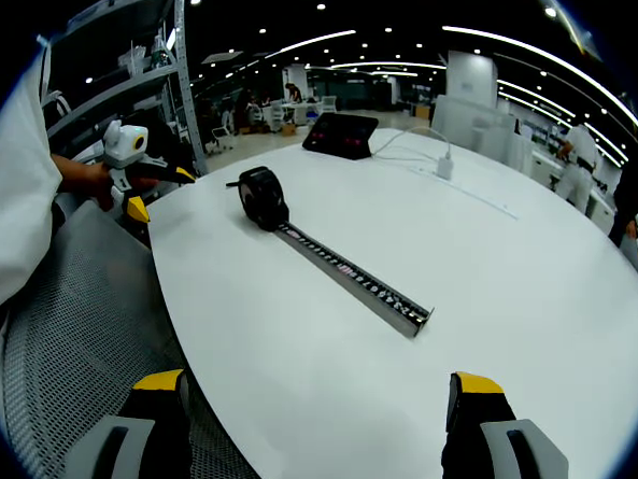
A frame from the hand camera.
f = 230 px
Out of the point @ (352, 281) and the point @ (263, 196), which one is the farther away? the point @ (263, 196)
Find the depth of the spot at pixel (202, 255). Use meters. 0.289 metres
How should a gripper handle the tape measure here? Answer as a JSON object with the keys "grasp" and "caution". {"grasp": "Hold the dark case firmly by its sides", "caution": "Avoid bending the extended tape or letting it snap back"}
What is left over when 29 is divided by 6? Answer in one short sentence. The remainder is 5.
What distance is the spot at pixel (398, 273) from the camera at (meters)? 0.236 metres
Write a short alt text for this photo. Extended tape measure on a white table
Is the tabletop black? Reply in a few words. No, it's white.
